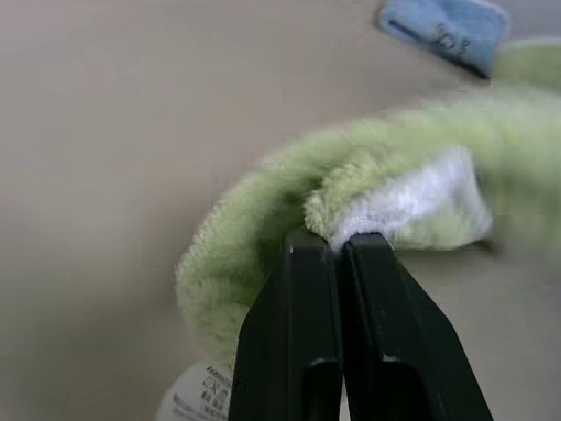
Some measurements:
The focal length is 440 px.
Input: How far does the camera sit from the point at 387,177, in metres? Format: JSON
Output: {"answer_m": 0.094}
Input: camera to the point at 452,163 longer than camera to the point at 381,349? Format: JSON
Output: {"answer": true}
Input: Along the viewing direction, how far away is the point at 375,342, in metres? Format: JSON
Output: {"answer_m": 0.062}
